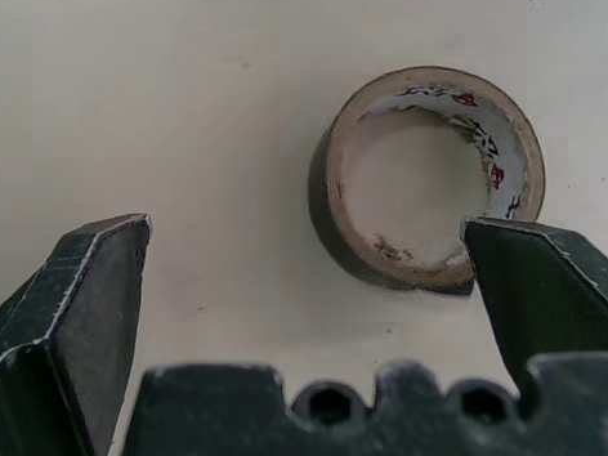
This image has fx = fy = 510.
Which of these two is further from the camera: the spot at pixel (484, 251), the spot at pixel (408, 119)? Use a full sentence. In terms of distance to the camera, between the spot at pixel (484, 251) and the spot at pixel (408, 119) the larger belongs to the spot at pixel (408, 119).
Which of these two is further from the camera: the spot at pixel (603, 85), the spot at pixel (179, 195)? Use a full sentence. In terms of distance to the camera, between the spot at pixel (603, 85) and the spot at pixel (179, 195) the larger belongs to the spot at pixel (603, 85).
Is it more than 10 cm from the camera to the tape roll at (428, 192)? Yes.
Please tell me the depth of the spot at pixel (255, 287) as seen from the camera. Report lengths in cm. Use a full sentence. The depth of the spot at pixel (255, 287) is 11.8 cm.
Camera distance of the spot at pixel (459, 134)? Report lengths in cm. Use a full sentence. The range from the camera to the spot at pixel (459, 134) is 12.7 cm.
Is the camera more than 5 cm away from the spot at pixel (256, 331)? Yes.
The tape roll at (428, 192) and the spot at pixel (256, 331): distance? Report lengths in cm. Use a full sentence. From the tape roll at (428, 192) to the spot at pixel (256, 331) it is 5.2 cm.
